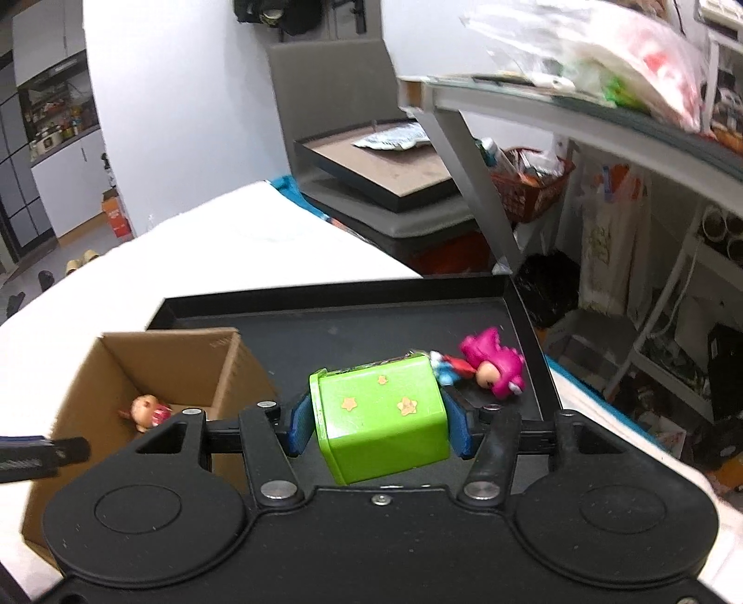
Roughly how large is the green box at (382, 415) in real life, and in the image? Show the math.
Actual size: about 4.3 cm
Endpoints: (316, 431), (443, 402)
Size in pixels = sqrt((443 - 316)^2 + (431 - 402)^2) = 130 px
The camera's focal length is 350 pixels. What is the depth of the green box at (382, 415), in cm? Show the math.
Distance from the camera = focal length * actual size / size in pixels = 350 * 4.3 / 130 = 11.6 cm
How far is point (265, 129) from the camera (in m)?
1.40
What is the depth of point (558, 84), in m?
0.24
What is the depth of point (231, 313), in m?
0.36
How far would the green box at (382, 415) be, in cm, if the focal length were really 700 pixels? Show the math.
Distance from the camera = focal length * actual size / size in pixels = 700 * 4.3 / 130 = 23.2 cm
